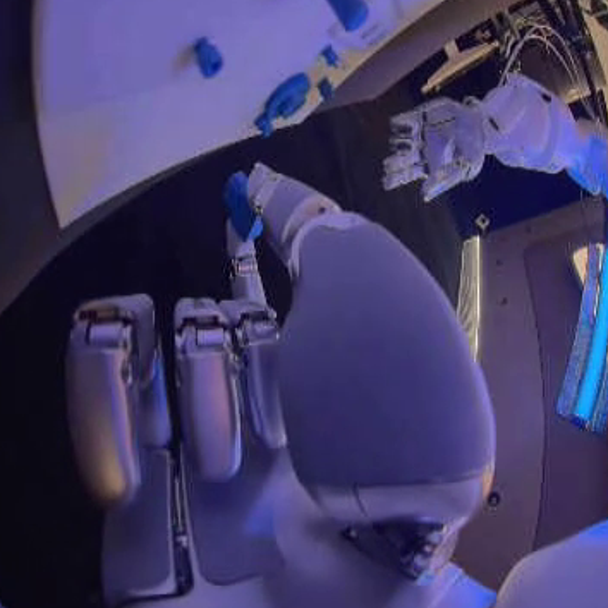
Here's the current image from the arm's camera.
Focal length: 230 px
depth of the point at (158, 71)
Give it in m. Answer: 0.072
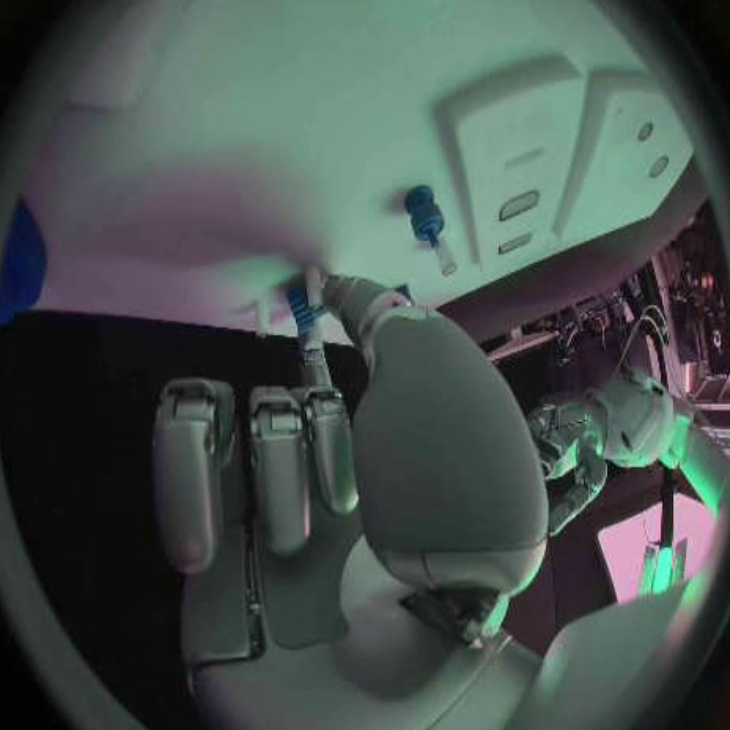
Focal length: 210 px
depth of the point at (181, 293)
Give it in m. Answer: 0.092
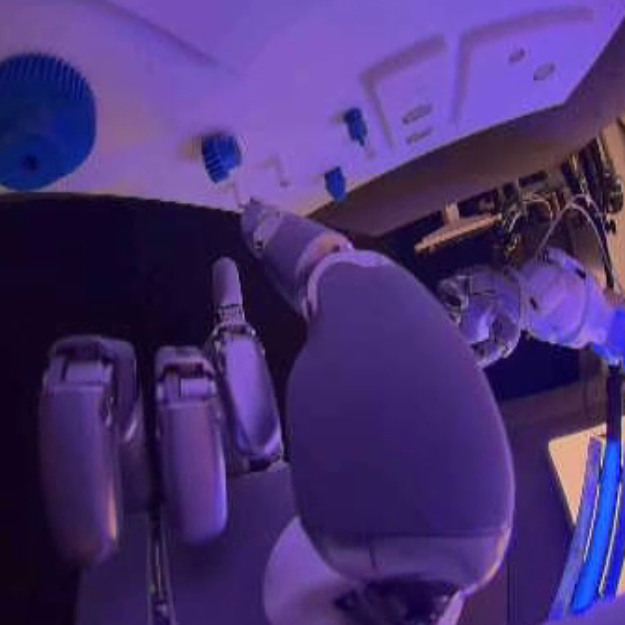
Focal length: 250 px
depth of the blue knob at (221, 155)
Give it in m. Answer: 0.134
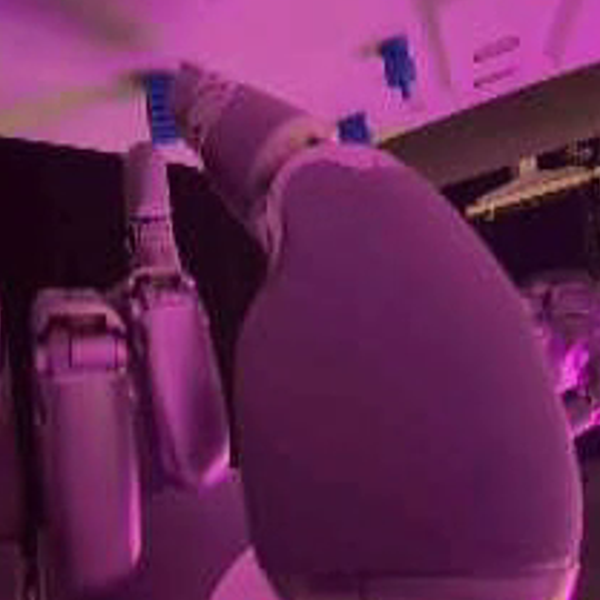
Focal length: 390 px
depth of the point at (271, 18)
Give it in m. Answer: 0.123
